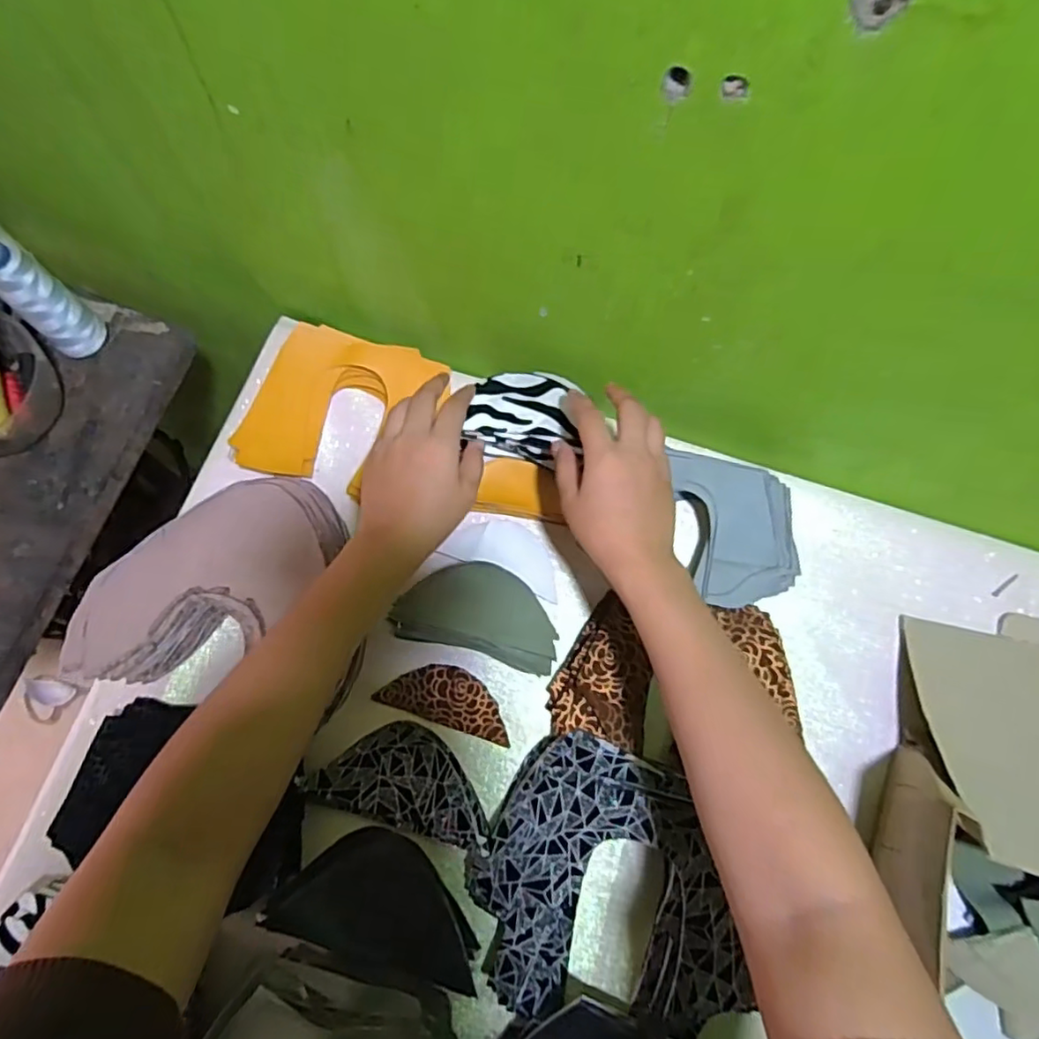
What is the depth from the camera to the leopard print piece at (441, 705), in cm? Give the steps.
Edge pixels: (372, 697), (509, 743)
True size across the view ~ 11.5 cm
Size in pixels = sqrt((509 - 372)**2 + (743 - 697)**2) = 145 px
Focal length ~ 620 px
Depth = focal length * true size / size in pixels = 620 * 11.5 / 145 = 49.2 cm
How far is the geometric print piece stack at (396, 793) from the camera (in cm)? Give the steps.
Edge pixels: (304, 780), (487, 840)
True size across the view ~ 14.5 cm
Size in pixels = sqrt((487 - 304)**2 + (840 - 780)**2) = 193 px
Depth = focal length * true size / size in pixels = 620 * 14.5 / 193 = 46.6 cm
